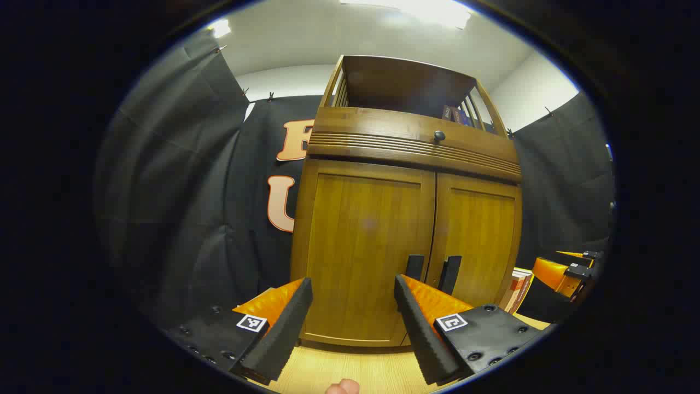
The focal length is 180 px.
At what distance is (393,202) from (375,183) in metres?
0.056

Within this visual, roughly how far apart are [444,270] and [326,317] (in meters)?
0.275

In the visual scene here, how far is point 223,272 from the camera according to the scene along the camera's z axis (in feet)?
2.257

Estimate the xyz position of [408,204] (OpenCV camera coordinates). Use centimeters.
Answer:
(11.4, 0.7, 32.8)

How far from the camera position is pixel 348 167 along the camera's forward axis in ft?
1.114

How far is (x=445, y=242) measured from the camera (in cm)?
30.9

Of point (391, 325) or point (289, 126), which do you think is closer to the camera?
point (391, 325)

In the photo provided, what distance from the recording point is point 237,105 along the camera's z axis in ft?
2.619

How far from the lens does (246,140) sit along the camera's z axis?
2.926 feet

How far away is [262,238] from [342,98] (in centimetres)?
85.9

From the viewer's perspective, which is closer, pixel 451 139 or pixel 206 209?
pixel 451 139

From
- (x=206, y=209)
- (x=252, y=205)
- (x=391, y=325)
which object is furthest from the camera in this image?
(x=252, y=205)

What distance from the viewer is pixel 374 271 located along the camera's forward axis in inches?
12.35

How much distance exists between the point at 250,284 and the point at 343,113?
104.4 cm

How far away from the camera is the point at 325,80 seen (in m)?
1.063

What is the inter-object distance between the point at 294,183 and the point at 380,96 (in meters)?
0.647

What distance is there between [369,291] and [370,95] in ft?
2.896

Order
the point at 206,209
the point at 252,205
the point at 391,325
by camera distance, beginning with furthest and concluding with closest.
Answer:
1. the point at 252,205
2. the point at 206,209
3. the point at 391,325

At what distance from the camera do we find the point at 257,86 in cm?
106.9

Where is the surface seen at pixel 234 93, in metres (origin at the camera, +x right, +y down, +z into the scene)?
(-0.748, -0.790, 0.728)

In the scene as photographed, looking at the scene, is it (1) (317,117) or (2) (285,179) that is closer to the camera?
(1) (317,117)

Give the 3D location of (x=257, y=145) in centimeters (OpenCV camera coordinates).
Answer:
(-57.1, -39.0, 91.7)

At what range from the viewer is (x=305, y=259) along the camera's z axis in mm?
321
